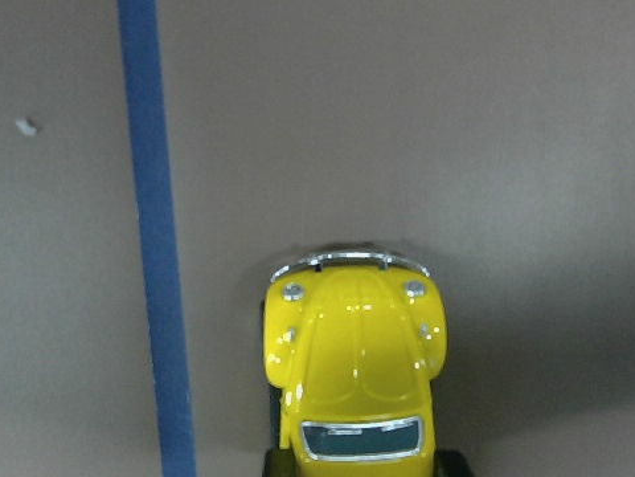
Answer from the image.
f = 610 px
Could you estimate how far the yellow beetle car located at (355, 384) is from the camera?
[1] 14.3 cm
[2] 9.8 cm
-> 1
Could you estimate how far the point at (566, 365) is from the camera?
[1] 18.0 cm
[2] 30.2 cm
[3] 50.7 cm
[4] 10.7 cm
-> 1
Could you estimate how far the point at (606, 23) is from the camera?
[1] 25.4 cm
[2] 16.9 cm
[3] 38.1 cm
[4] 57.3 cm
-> 2
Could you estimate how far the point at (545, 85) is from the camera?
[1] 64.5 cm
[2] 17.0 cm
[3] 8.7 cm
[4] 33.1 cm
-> 2
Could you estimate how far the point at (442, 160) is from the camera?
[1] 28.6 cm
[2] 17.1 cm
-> 2
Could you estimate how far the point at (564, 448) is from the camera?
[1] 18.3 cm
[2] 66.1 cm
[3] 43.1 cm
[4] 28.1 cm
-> 1
